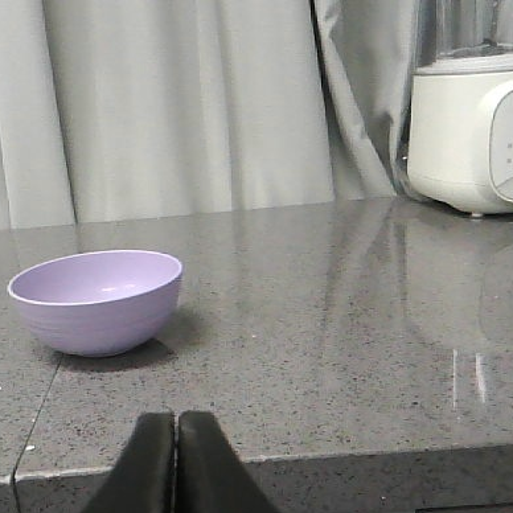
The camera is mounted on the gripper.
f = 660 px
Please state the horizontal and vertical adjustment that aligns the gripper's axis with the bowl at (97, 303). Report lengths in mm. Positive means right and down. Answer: [-50, 91]
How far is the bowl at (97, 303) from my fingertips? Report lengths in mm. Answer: 329
